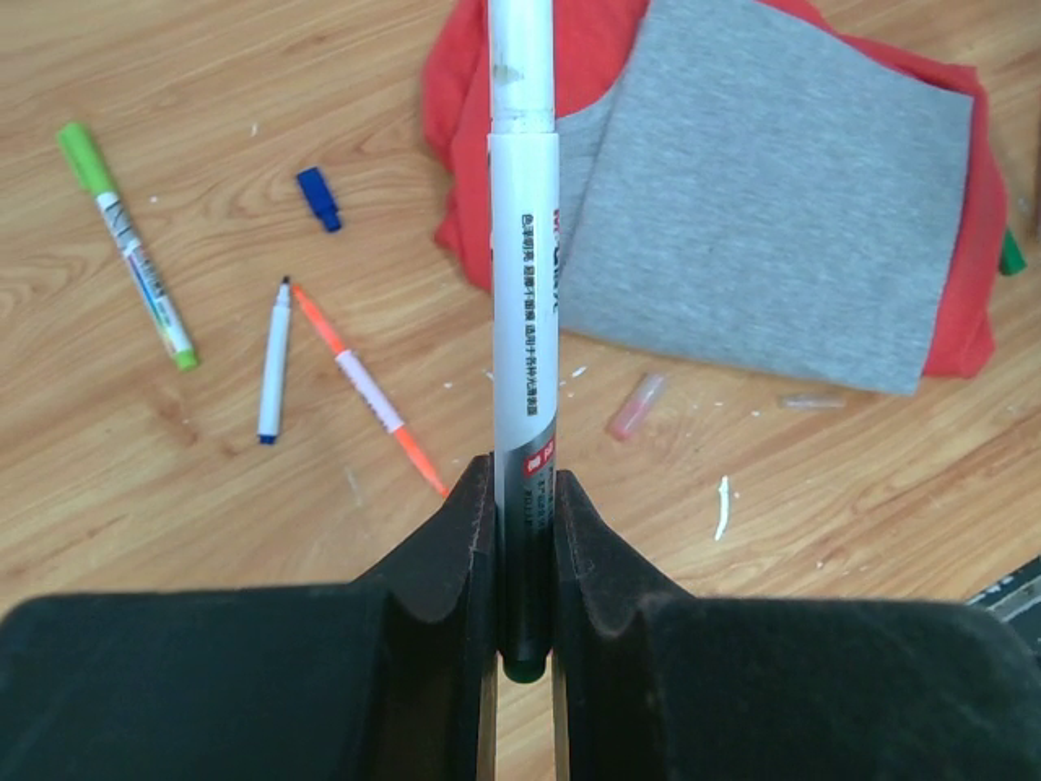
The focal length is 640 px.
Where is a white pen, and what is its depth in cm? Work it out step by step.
Position in the image: (269, 418)
Endpoints: (266, 443), (283, 278)
Apparent size = sqrt((283 - 266)^2 + (443 - 278)^2) = 166 px
Physical size ≈ 8.5 cm
Depth = focal length * physical size / apparent size = 640 * 8.5 / 166 = 32.8 cm
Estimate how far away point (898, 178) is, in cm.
33.0
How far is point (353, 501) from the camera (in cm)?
32.5
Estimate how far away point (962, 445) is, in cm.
35.7
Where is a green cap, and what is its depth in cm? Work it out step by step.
Position in the image: (85, 158)
Endpoints: (67, 126), (102, 192)
Apparent size = sqrt((102 - 67)^2 + (192 - 126)^2) = 75 px
Physical size ≈ 3.9 cm
Depth = focal length * physical size / apparent size = 640 * 3.9 / 75 = 33.3 cm
